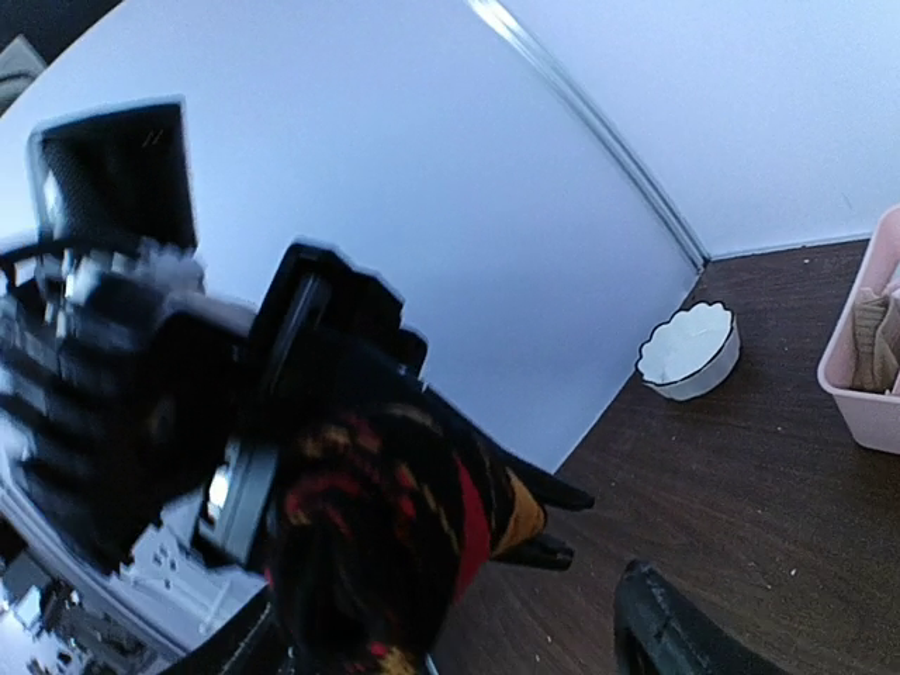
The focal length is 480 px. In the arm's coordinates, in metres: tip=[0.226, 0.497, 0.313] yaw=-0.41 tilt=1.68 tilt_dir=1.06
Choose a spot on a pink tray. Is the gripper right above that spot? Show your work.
Pink tray: at (869, 414)
Spot straight below the gripper: (464, 589)
Offset right in the image ~ 0.180 m
Offset up in the image ~ 0.151 m
Image right, in the arm's axes = (cos(yaw), sin(yaw)) = (cos(-0.41), sin(-0.41)) = (0.917, -0.399)
Image up, in the arm's axes = (-sin(yaw), cos(yaw)) = (0.399, 0.917)
Move = offset right * image right + offset up * image up = 0.180 * (0.917, -0.399) + 0.151 * (0.399, 0.917) = (0.225, 0.067) m
New position = tip + move = (0.226, 0.497) + (0.225, 0.067) = (0.451, 0.564) m
Length of the move = sqrt(0.225**2 + 0.067**2) = 0.235 m
Lined up (within 0.02 m)? 0.235 >= 0.02, so no
